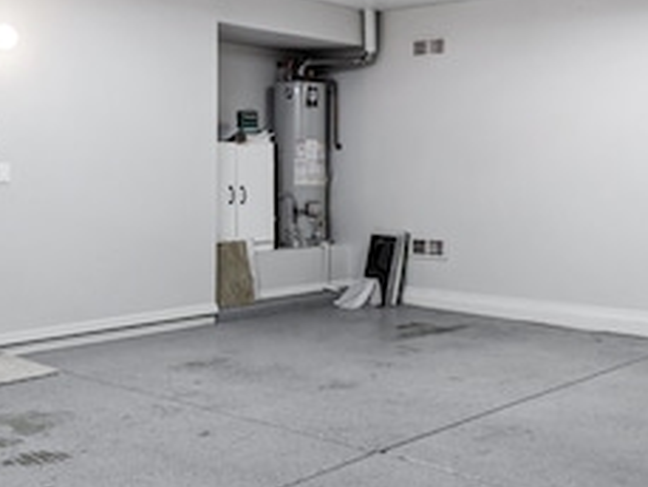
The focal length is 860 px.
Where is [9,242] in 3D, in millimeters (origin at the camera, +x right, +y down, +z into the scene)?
(-1945, -34, 6008)

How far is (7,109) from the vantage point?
596 centimetres

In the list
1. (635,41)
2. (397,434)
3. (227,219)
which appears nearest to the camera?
(397,434)

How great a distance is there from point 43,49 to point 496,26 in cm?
342

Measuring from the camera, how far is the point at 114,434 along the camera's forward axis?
428 cm

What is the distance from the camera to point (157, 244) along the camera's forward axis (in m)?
6.70

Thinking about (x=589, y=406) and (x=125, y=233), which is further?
(x=125, y=233)

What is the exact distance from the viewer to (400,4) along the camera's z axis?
7542 millimetres

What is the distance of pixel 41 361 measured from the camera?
585 cm

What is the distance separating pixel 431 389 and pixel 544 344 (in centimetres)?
150

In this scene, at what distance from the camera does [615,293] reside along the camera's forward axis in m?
6.32

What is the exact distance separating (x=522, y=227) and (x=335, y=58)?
8.46 feet

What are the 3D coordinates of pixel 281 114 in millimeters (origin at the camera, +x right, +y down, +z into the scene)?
(-352, -1211, 8172)

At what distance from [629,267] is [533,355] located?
1.18 meters

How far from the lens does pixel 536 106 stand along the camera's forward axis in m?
6.74

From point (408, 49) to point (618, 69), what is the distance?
2131mm

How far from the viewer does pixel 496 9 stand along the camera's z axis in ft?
22.9

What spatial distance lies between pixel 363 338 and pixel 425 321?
0.82 metres

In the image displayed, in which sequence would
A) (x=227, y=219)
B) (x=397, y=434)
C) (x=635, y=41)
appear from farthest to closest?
(x=227, y=219) > (x=635, y=41) > (x=397, y=434)

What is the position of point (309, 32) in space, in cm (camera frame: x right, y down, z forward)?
(-9, -183, 747)

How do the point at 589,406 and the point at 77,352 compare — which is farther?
the point at 77,352

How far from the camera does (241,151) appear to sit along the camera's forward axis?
25.0 feet

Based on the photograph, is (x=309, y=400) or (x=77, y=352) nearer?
(x=309, y=400)
